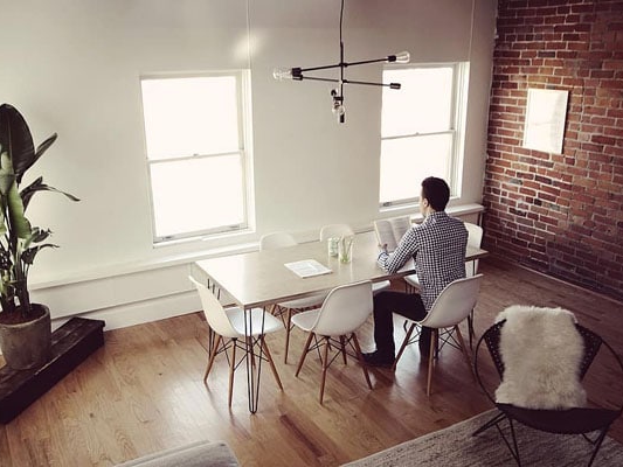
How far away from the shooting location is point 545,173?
5.97 m

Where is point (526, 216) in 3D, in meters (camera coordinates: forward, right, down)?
(6.25, 2.16, -0.17)

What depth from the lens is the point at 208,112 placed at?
16.8ft

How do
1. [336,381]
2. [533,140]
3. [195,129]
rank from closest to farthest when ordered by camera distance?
1. [336,381]
2. [195,129]
3. [533,140]

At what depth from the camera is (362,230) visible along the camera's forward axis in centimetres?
594

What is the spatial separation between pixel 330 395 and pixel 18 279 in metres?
2.20

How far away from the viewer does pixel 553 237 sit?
598cm

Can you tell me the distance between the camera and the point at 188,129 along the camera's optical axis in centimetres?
508

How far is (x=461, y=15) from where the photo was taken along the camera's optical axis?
596cm

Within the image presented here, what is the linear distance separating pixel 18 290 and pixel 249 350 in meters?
1.61

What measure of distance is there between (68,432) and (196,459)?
61.9 inches

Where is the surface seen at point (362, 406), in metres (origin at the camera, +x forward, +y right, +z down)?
(3.94, 0.33, 1.10)

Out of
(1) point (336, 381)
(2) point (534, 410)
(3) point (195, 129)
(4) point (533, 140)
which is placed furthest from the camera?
(4) point (533, 140)

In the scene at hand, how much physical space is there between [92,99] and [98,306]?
5.27 feet

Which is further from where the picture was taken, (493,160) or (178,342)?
(493,160)

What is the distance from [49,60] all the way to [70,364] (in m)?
2.15

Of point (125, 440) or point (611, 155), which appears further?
point (611, 155)

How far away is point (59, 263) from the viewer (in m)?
4.70

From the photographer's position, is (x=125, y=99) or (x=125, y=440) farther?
(x=125, y=99)

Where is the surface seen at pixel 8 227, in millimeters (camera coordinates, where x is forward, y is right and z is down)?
(4018, -1965, -42)

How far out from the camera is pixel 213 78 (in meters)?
5.07

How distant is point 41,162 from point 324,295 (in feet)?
7.42

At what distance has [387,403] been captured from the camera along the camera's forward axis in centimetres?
397
